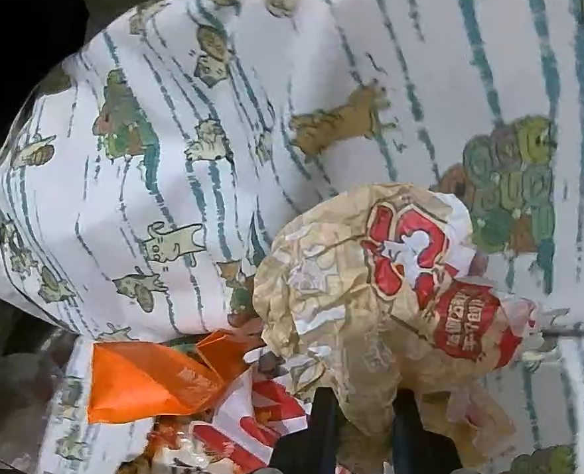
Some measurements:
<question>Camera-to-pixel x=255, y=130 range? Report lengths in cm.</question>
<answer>22.0</answer>
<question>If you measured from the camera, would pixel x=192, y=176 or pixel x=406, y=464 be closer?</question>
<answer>pixel x=406, y=464</answer>
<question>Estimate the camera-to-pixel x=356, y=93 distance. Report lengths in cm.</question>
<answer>15.1</answer>
